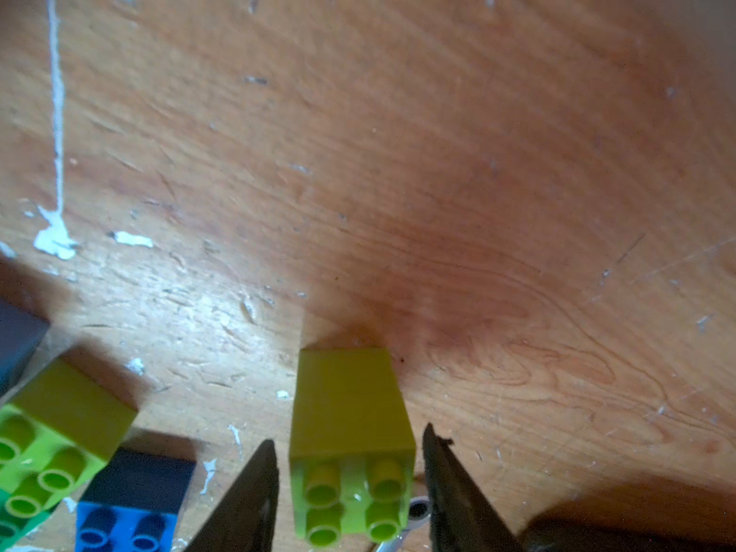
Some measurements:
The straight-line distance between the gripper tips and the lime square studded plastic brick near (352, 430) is 18mm.
